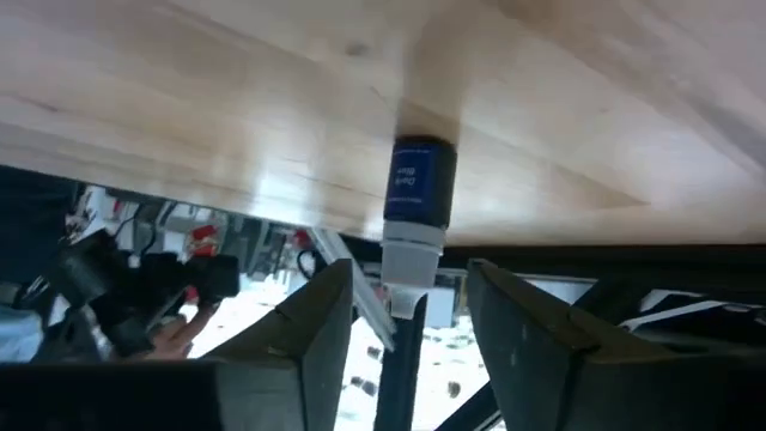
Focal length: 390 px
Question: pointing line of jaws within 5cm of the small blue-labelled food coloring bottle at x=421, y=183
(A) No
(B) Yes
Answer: B

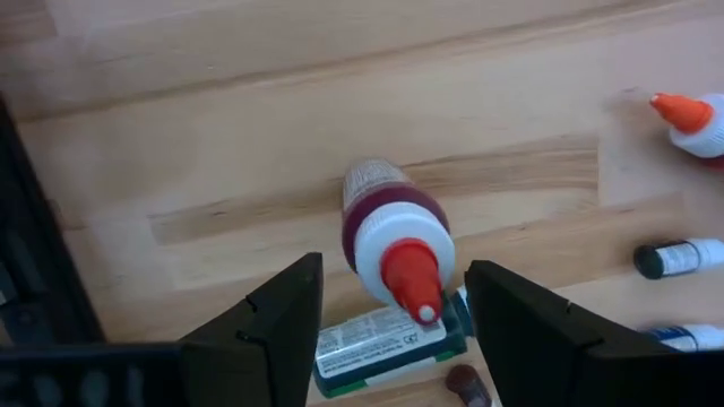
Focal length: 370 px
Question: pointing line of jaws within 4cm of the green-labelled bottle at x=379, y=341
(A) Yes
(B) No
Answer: B

